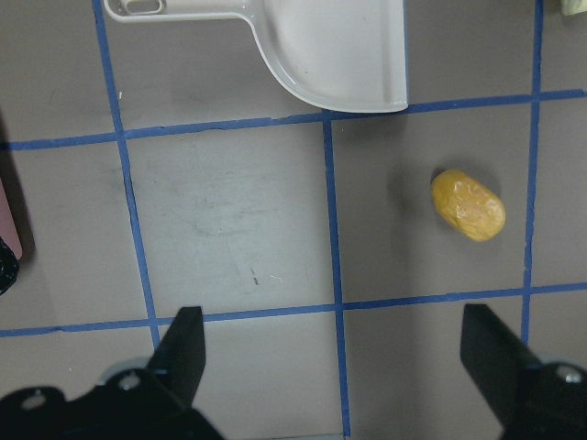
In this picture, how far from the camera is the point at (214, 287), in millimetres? I'd estimate 521 mm.
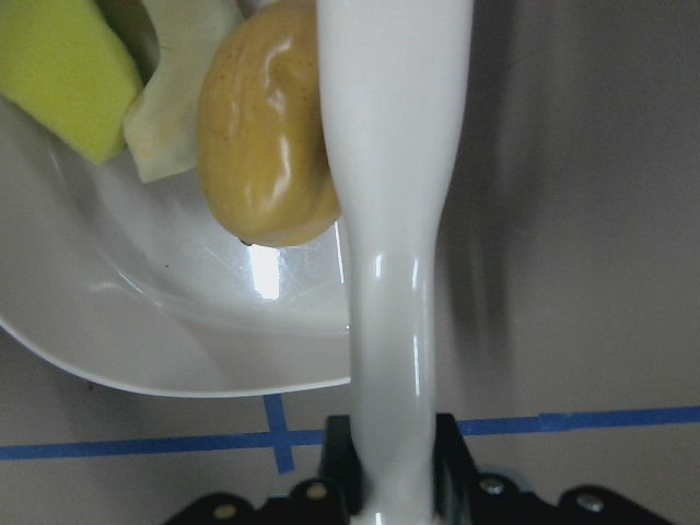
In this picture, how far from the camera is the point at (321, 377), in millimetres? I'd estimate 209 mm.
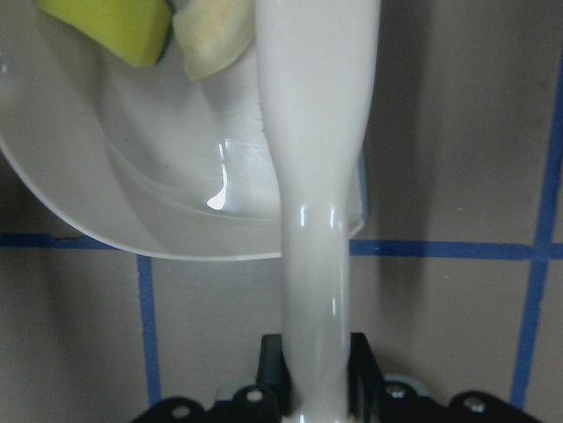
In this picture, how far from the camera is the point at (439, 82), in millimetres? I'd estimate 216 mm.
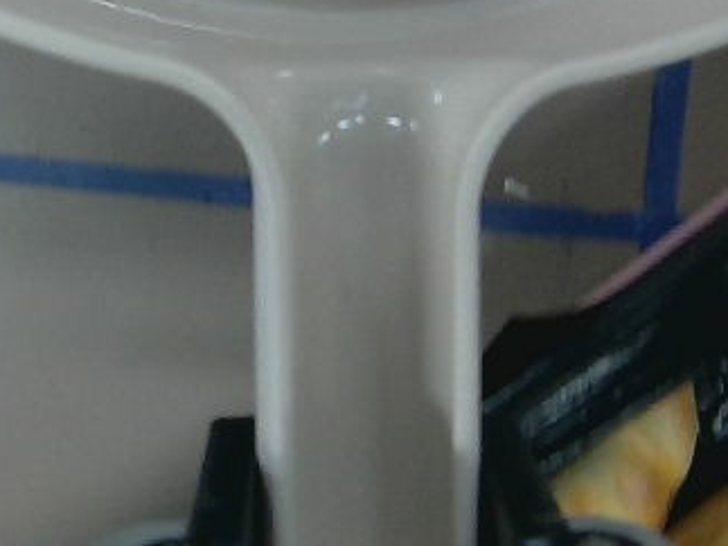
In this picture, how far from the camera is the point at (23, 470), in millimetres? I'd estimate 360 mm.
